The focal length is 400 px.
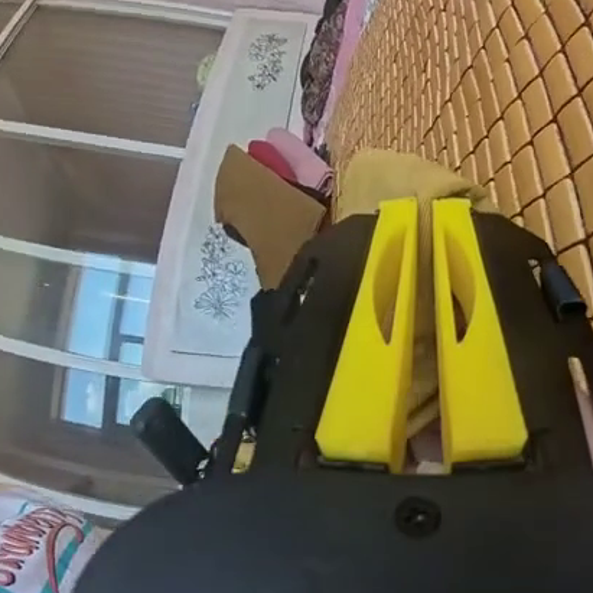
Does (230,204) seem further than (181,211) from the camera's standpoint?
No

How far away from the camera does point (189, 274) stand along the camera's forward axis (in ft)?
4.652

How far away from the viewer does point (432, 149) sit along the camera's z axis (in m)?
0.343

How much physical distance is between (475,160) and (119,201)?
173.1 centimetres

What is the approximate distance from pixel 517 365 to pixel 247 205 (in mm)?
872

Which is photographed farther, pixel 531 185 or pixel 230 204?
pixel 230 204

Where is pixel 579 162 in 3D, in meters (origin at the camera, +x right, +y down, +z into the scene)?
(0.135, -0.061, 0.154)

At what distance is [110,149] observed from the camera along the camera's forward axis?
1642 millimetres

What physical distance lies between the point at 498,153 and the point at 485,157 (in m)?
0.018

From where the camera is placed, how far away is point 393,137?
481 millimetres

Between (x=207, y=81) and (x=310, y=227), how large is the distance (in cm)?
123.0

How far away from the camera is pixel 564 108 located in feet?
0.526

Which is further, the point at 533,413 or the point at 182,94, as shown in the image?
the point at 182,94

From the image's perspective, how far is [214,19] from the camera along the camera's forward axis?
181.8cm

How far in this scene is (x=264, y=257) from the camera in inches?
35.07

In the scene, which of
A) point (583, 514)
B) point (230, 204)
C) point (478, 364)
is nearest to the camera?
point (583, 514)

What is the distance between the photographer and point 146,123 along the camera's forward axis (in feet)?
5.861

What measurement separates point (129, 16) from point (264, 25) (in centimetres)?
83.1

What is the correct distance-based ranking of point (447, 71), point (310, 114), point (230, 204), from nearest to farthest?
1. point (447, 71)
2. point (230, 204)
3. point (310, 114)

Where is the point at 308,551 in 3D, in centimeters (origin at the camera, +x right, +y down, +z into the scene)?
(-0.1, 3.4, 5.1)

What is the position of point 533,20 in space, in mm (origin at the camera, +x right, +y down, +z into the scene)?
(141, -169, 179)

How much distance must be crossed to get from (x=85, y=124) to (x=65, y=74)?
0.375m

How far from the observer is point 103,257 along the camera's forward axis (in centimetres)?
164.9
